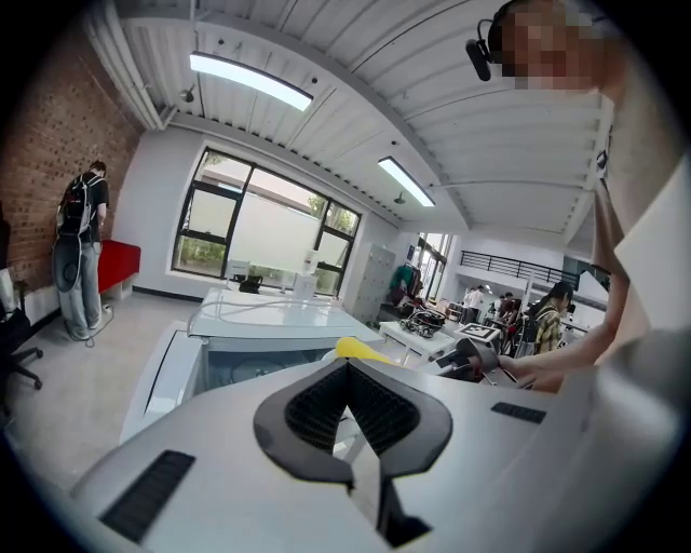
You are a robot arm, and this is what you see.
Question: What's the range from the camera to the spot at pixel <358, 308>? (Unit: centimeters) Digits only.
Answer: 381.7

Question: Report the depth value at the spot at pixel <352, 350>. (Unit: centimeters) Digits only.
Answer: 22.8

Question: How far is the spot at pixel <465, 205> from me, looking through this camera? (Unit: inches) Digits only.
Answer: 96.7

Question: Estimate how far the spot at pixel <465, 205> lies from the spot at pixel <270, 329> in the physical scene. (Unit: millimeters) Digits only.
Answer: 3517

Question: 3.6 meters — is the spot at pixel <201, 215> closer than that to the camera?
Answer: yes

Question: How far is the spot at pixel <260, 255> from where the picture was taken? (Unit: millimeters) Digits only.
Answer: 2949

